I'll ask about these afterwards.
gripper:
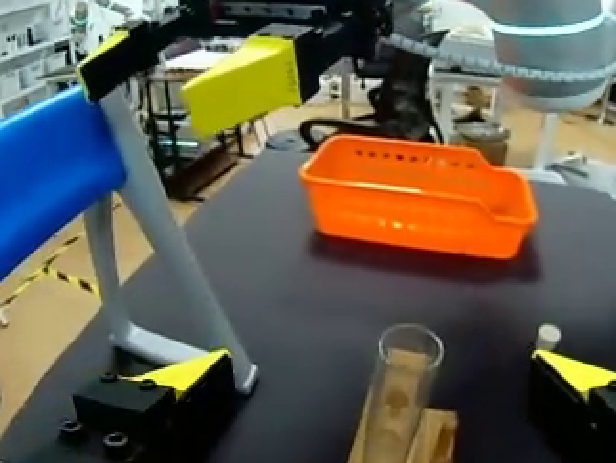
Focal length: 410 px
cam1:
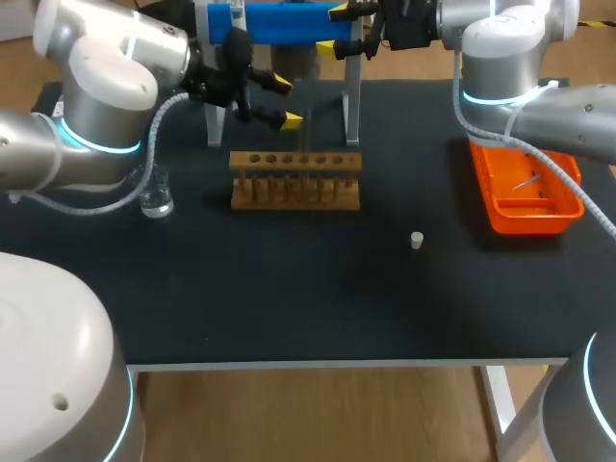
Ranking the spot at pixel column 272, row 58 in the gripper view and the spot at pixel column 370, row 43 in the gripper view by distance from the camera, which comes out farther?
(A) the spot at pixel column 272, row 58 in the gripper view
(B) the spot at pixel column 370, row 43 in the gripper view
(B)
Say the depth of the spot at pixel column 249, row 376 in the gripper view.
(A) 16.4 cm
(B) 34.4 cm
(B)
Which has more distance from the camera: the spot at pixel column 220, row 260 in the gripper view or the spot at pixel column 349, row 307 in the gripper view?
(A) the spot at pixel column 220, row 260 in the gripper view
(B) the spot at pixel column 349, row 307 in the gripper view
(A)
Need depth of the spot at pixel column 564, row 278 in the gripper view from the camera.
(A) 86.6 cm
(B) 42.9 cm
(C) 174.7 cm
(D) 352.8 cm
(B)
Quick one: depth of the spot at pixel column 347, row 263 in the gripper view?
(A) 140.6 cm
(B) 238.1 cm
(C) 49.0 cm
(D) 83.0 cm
(C)
